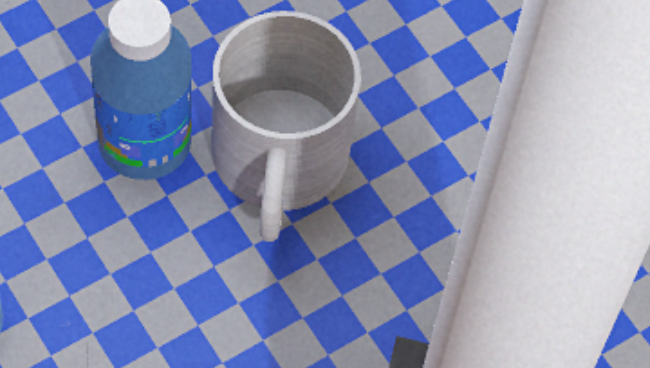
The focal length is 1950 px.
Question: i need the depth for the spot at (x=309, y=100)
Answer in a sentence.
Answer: Its depth is about 106.0 centimetres.

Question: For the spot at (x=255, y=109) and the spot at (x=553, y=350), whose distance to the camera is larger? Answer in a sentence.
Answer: The spot at (x=255, y=109) is more distant.

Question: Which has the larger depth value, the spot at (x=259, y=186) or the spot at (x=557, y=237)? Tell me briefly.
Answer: Probably the spot at (x=259, y=186).

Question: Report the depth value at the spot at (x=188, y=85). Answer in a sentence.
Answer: The camera is 98.2 centimetres from the spot at (x=188, y=85).

